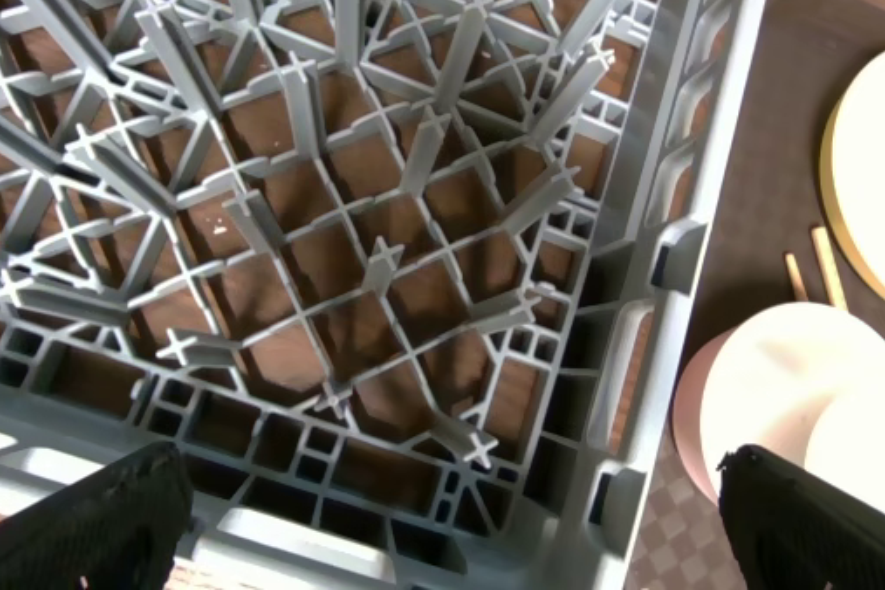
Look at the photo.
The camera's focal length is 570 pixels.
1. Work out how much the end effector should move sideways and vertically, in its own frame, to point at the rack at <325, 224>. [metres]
The gripper should go 0.062 metres left and 0.030 metres down.
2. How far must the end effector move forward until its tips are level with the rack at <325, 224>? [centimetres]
Roughly 19.6 centimetres.
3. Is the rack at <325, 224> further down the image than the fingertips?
No.
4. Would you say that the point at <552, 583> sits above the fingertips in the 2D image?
No.
